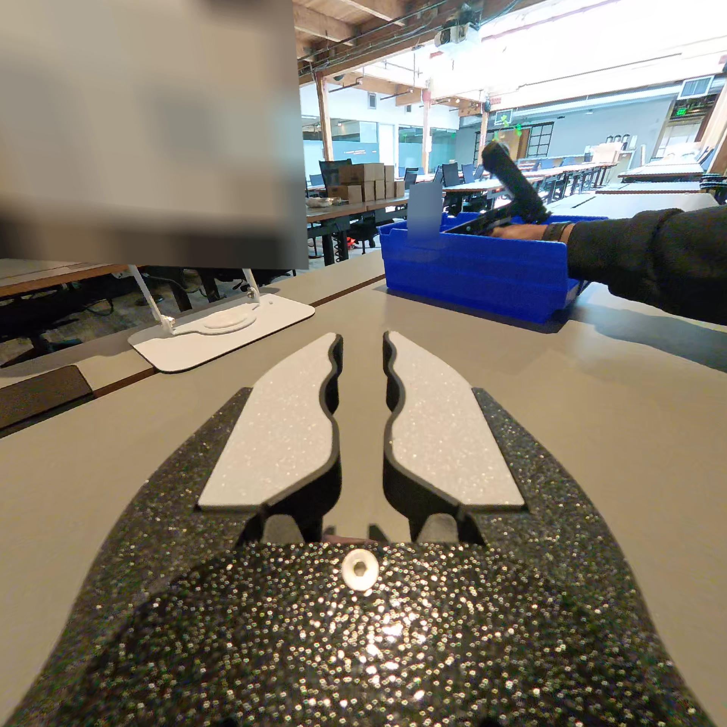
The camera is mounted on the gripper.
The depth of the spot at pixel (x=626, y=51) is 4.524 metres.
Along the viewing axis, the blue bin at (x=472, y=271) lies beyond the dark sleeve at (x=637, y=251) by 0.100 metres.
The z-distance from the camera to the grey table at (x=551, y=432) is 0.237 metres.
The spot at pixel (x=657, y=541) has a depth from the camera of 0.166 metres.
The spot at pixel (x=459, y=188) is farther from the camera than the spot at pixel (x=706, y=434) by 3.497 metres.
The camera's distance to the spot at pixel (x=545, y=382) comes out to 0.292 metres.
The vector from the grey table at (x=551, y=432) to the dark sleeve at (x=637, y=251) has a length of 0.240 metres.
